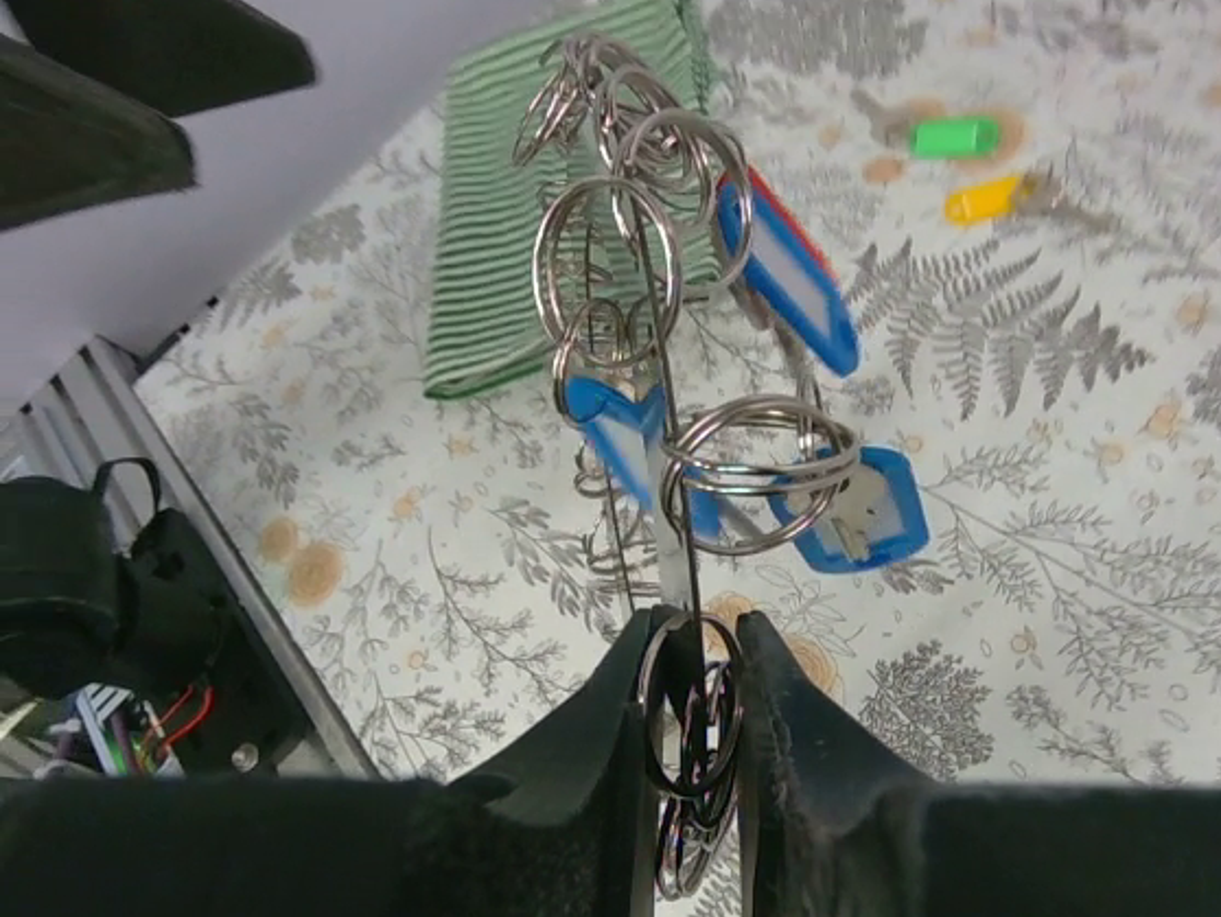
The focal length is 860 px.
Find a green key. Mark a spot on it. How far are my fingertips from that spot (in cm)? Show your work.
Where the fingertips would meet: pixel (704, 627), depth ≈ 14.9 cm
Green key: pixel (935, 138), depth ≈ 47.2 cm
Ahead = object depth - fingertip depth = 47.2 - 14.9 = 32.3 cm
Right of the fingertips ≈ 12.7 cm
Down from the fingertips ≈ -23.0 cm
Total distance = √(ahead² + right² + down²) = √(32.3² + 12.7² + (-23.0)²) = 41.6 cm
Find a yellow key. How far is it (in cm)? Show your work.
Pixel: (985, 202)
Edges: (945, 213), (1025, 191)
Size in the image = √((1025 - 945)² + (213 - 191)²) = 83 px
Actual size ≈ 4.2 cm
Distance from the camera = focal length · actual size / size in the image = 860 · 4.2 / 83 = 43.5 cm
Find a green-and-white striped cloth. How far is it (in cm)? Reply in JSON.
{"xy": [484, 324], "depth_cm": 50.7}
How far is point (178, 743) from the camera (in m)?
0.467
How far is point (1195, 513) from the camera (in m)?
0.362
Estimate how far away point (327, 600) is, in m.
0.486
